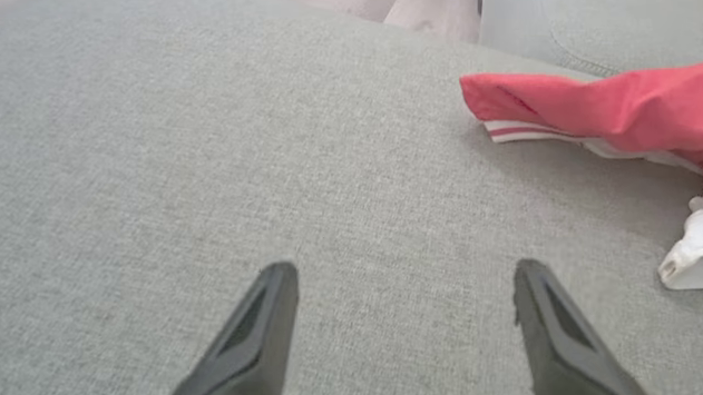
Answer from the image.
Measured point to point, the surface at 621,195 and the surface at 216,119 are 21.6 cm apart.
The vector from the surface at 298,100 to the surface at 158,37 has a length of 11.5 cm.
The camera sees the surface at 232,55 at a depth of 35.2 cm.
